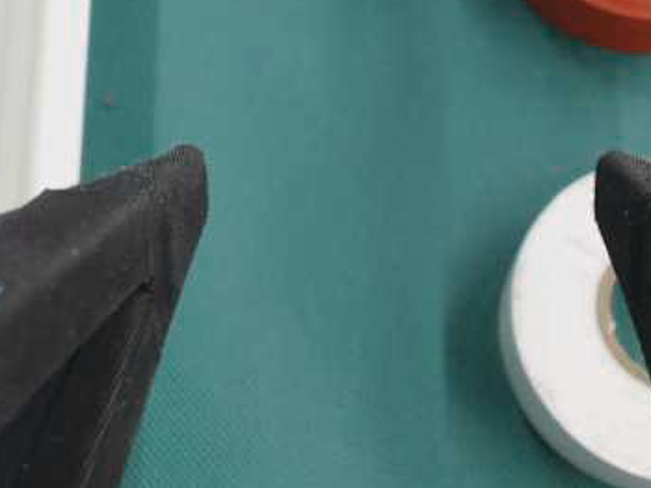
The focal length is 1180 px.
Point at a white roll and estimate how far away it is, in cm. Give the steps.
Position in the image: (584, 395)
Opposite edges: (535, 222), (611, 483)
Span in pixels = √((611 - 535)² + (483 - 222)²) = 272 px
Physical span ≈ 6.0 cm
Depth = focal length · physical span / span in pixels = 1180 · 6.0 / 272 = 26.0 cm
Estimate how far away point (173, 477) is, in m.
0.26
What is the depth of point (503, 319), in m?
0.28
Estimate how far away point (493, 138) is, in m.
0.31
